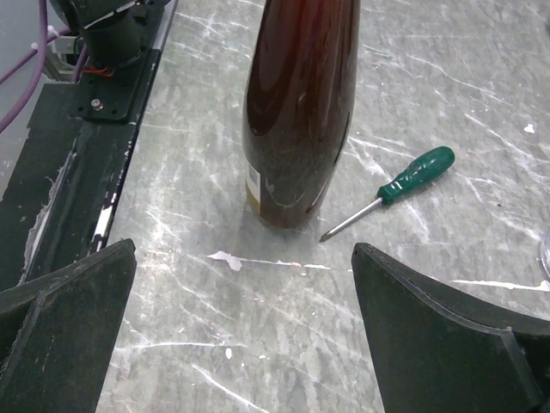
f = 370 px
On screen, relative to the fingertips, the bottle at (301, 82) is higher.
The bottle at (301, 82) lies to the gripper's right.
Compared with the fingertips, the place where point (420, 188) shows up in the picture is higher.
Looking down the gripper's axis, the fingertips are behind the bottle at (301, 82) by 0.093 meters.
